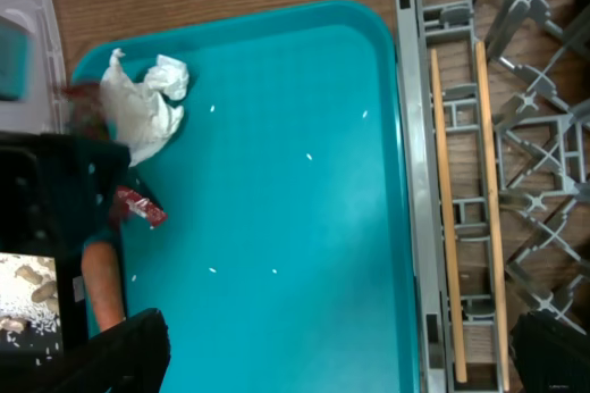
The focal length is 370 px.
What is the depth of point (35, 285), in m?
0.365
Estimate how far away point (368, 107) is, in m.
0.294
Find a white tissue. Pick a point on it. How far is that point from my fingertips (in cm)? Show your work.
Where the fingertips would meet: pixel (341, 332), depth ≈ 9.5 cm
White tissue: pixel (146, 119), depth ≈ 30.7 cm
Ahead = object depth - fingertip depth = 30.7 - 9.5 = 21.2 cm
Right of the fingertips ≈ -16.3 cm
Down from the fingertips ≈ -10.0 cm
Straight-line distance = √(ahead² + right² + down²) = √(21.2² + (-16.3)² + (-10.0)²) = 28.6 cm
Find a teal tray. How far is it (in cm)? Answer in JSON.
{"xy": [275, 176], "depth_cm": 31.1}
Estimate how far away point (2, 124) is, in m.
0.367
